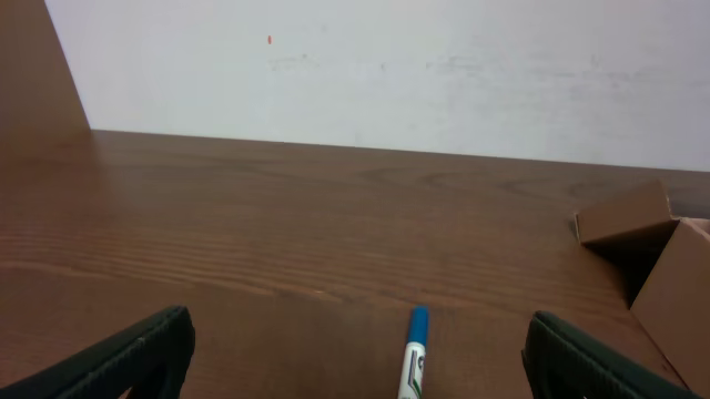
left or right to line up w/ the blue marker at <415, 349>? right
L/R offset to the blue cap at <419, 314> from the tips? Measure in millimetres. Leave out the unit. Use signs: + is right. +53
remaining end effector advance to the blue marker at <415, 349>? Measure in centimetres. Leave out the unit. 12.1
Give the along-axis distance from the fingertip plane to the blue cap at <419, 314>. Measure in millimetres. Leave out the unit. 162
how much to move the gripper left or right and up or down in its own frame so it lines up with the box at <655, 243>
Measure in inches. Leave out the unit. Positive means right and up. (+10.8, -4.2)
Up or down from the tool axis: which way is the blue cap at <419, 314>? down
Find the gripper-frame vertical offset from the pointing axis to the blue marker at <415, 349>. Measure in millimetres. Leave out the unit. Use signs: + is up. -146
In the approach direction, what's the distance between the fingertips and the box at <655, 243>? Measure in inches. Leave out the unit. 8.1
